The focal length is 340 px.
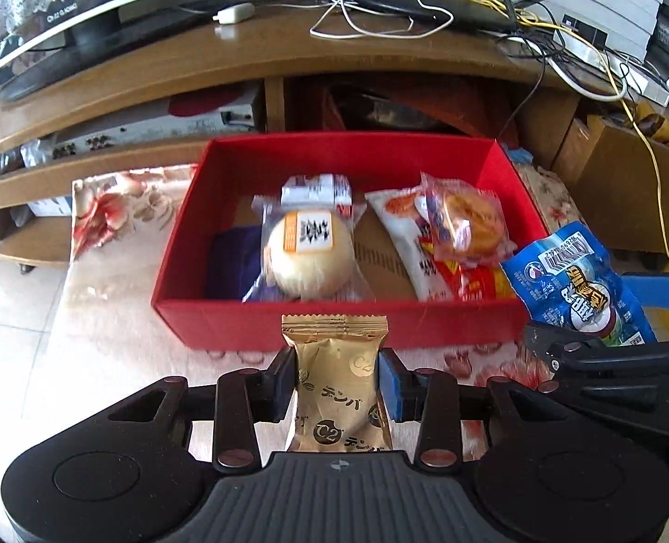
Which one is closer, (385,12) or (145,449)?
(145,449)

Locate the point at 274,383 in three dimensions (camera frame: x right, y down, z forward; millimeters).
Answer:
(-20, 36, 107)

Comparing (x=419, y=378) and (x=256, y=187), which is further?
(x=256, y=187)

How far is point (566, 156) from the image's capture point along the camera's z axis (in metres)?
0.43

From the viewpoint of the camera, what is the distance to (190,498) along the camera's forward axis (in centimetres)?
4.6

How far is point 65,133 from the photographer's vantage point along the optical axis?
347 millimetres

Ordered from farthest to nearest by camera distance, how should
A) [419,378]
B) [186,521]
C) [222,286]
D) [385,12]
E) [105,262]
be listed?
[385,12] > [105,262] > [222,286] > [419,378] > [186,521]

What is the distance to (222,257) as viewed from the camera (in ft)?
0.93

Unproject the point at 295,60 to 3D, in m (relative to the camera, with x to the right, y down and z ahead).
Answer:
(-0.037, -0.196, 0.276)

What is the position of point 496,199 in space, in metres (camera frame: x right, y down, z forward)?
(0.131, -0.058, 0.253)

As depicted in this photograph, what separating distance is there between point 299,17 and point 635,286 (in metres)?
0.49

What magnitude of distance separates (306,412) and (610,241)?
0.61 metres

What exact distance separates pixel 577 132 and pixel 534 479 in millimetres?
539

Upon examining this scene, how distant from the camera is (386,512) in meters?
0.05

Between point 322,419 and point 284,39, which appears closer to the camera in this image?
point 322,419

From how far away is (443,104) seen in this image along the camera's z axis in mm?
396

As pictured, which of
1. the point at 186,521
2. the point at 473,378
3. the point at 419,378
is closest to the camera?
the point at 186,521

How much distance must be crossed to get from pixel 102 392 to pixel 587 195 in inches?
24.44

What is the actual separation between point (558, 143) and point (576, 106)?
0.07m

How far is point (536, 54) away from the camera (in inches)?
12.25

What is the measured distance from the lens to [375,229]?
0.31m

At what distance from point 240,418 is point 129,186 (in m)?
0.38

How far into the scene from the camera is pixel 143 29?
389mm
